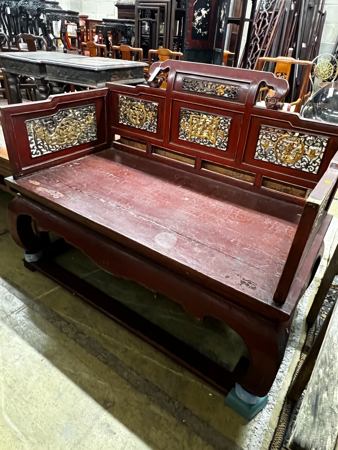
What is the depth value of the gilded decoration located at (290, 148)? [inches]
65.2 inches
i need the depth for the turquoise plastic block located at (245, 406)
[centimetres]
145.6 centimetres
